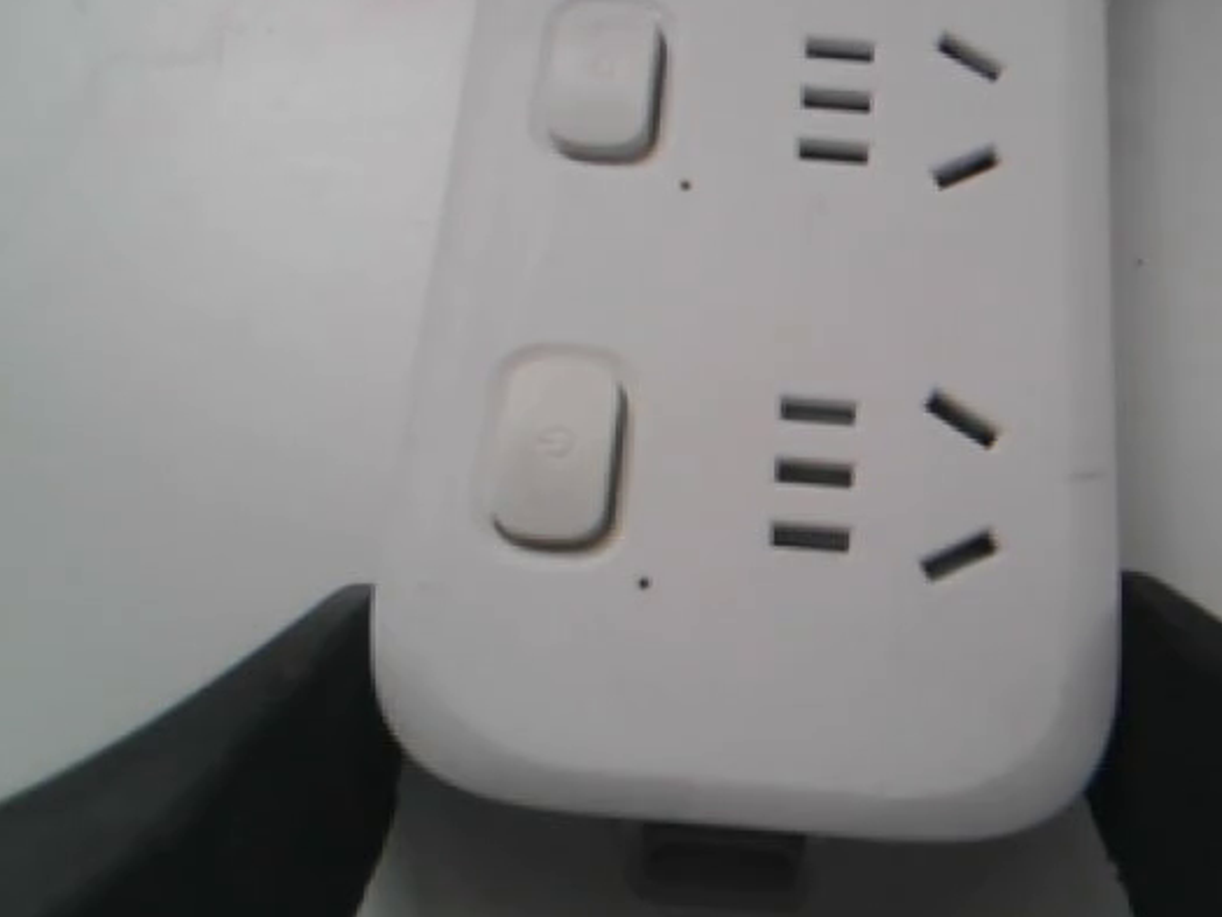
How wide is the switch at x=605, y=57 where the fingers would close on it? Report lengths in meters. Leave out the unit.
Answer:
0.011
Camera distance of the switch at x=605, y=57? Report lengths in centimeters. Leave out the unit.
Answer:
11.3
